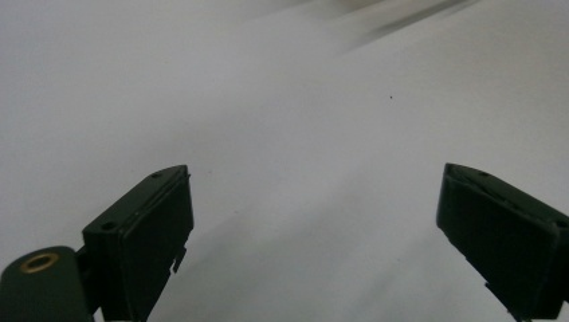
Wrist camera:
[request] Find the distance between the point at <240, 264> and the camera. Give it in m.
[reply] 0.115 m
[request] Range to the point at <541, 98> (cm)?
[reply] 18.9 cm
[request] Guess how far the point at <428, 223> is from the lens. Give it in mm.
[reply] 132 mm
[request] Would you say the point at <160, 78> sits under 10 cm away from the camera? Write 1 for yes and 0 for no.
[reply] 0
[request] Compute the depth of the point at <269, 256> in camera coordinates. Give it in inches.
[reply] 4.7 in
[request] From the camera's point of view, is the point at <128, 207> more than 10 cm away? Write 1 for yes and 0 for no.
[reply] 0
